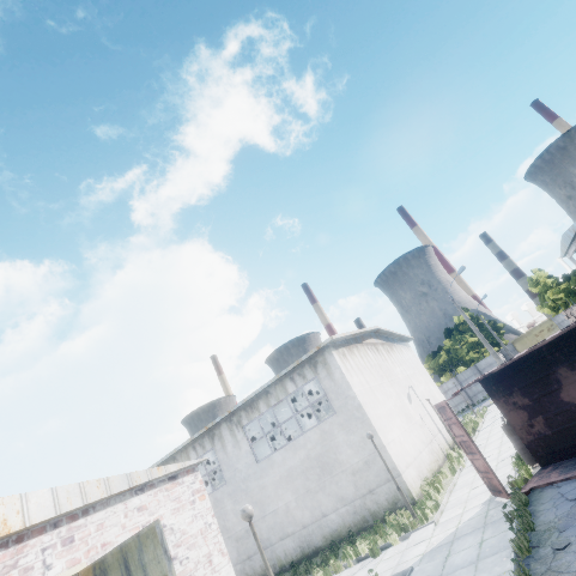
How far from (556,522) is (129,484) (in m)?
9.52

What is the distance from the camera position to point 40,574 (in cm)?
744

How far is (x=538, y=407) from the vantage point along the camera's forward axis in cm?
1160

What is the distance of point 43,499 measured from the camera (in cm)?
788

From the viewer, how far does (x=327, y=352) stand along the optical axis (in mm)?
20115

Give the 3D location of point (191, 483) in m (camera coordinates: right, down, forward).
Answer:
(-2.53, 5.12, 10.79)

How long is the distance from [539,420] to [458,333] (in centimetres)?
4371

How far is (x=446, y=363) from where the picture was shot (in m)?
50.9

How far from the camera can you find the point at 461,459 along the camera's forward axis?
18.8 metres

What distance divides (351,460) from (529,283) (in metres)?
58.3

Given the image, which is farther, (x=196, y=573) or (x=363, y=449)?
(x=363, y=449)

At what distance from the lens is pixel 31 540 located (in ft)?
25.0

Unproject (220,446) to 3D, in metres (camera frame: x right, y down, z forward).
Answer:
(-3.75, 8.92, 23.02)

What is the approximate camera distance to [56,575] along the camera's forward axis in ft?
25.0

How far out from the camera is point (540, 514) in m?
9.40

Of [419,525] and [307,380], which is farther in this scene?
[307,380]

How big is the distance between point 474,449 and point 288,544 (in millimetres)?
12722

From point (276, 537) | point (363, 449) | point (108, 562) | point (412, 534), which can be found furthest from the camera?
point (276, 537)

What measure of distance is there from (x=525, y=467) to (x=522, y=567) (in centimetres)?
577

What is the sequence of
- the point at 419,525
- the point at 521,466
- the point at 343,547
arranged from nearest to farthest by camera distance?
the point at 521,466, the point at 419,525, the point at 343,547

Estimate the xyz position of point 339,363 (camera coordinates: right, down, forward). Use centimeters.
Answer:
(271, 374, 1986)

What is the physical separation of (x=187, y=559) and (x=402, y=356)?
76.7 ft

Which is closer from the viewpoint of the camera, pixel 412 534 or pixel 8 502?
pixel 8 502
